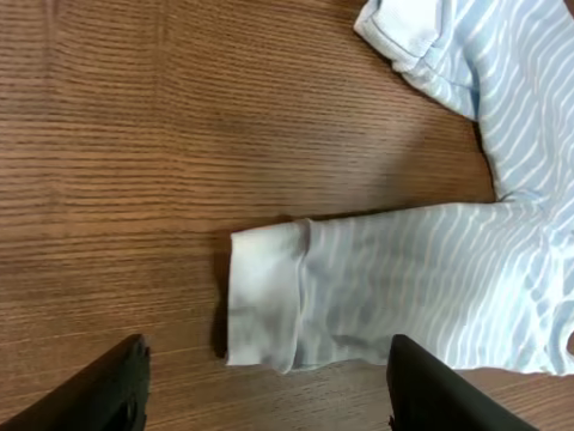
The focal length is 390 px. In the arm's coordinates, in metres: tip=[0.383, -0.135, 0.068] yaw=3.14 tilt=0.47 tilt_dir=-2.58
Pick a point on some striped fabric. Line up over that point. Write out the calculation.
Striped fabric: at (469, 275)
Going straight down, the gripper lands at: (195, 257)
Gap right in the picture ~ 0.167 m
Gap up in the picture ~ -0.032 m
Picture right, in the arm's axes = (cos(yaw), sin(yaw)) = (cos(3.14), sin(3.14)) = (-1.000, 0.002)
Picture up, in the arm's axes = (-sin(yaw), cos(yaw)) = (-0.002, -1.000)
Move = gap right * picture right + gap up * picture up = 0.167 * (-1.000, 0.002) + (-0.032) * (-0.002, -1.000) = (-0.167, 0.032) m
Target = tip + move = (0.383, -0.135) + (-0.167, 0.032) = (0.216, -0.103) m
Distance to move = sqrt((-0.167)**2 + 0.032**2) = 0.170 m
Lined up already (within 0.02 m)? 0.170 >= 0.02, so no
